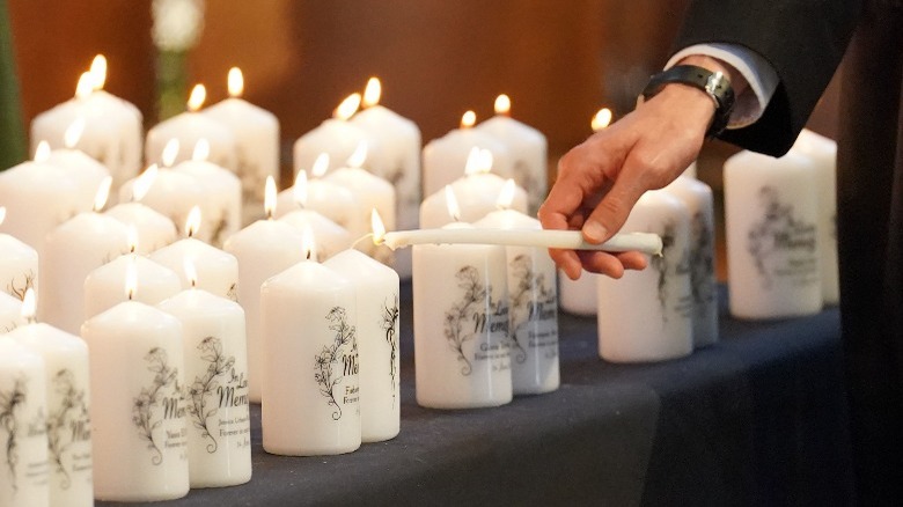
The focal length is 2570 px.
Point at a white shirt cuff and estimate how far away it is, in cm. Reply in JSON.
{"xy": [748, 70], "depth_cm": 193.2}
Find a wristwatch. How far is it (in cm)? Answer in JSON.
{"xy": [702, 83], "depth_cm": 190.2}
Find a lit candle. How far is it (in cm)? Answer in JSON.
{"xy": [374, 339], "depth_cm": 182.3}
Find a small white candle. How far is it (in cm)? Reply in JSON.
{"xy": [255, 270], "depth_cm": 193.3}
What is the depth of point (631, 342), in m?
2.108
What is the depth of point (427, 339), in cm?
192.8
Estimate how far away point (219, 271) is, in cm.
182.6
